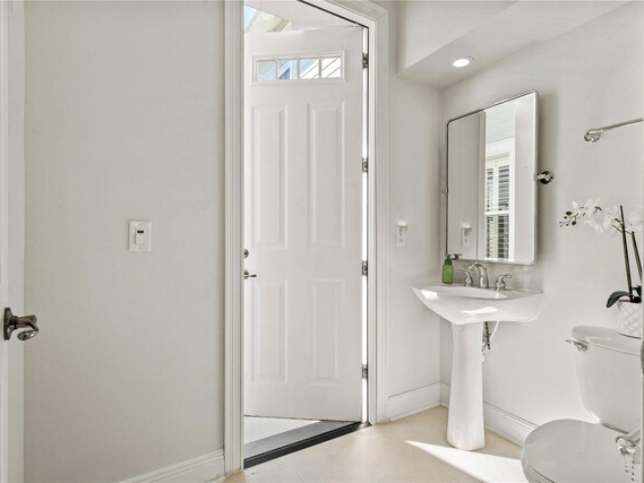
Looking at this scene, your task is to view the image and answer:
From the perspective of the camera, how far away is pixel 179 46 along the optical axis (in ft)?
5.21

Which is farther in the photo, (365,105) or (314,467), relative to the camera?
(365,105)

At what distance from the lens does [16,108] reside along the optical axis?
1.21 metres

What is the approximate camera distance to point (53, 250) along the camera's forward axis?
1376 mm

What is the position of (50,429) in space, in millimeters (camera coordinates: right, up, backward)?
(-955, -661, -1390)

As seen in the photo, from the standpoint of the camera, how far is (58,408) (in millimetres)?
1402

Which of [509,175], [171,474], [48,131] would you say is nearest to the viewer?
[48,131]

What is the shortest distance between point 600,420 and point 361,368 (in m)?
1.15

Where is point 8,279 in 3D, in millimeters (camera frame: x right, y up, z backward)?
(-794, -98, -1003)

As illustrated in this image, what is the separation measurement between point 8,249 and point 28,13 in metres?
0.85

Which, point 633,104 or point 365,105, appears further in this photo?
point 365,105

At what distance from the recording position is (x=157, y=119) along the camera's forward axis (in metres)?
1.56

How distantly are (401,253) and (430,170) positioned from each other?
0.56m

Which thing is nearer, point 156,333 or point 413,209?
point 156,333

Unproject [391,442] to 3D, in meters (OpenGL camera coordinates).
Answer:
(0.36, -1.05, -2.01)

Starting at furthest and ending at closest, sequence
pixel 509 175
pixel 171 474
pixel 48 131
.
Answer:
pixel 509 175 → pixel 171 474 → pixel 48 131

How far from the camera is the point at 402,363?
232 cm

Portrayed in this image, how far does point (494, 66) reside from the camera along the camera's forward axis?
210 cm

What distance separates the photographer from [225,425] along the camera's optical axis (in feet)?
5.65

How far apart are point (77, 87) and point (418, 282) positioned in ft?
6.30

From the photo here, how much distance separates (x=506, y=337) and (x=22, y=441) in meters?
2.13

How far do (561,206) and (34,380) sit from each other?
88.5 inches

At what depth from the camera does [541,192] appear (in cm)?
188
